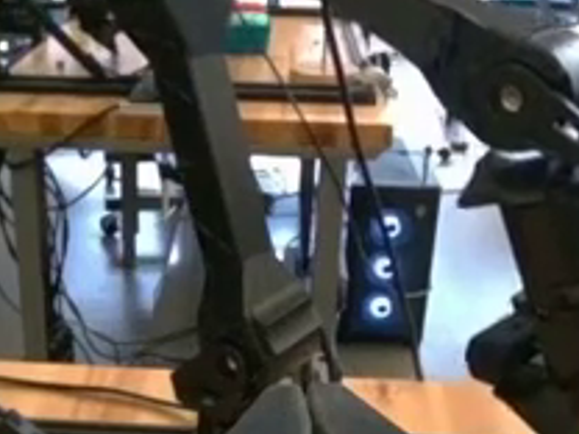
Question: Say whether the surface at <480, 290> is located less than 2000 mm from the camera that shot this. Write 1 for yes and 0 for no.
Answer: 0

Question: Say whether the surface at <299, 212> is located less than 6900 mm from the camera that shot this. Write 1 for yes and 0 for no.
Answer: 1

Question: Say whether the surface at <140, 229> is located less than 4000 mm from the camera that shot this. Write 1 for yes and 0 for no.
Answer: 1

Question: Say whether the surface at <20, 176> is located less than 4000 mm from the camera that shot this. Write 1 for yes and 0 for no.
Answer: 1

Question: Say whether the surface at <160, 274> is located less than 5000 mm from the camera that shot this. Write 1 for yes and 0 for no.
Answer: 1

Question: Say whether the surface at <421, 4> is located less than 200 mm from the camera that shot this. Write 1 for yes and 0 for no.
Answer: 0

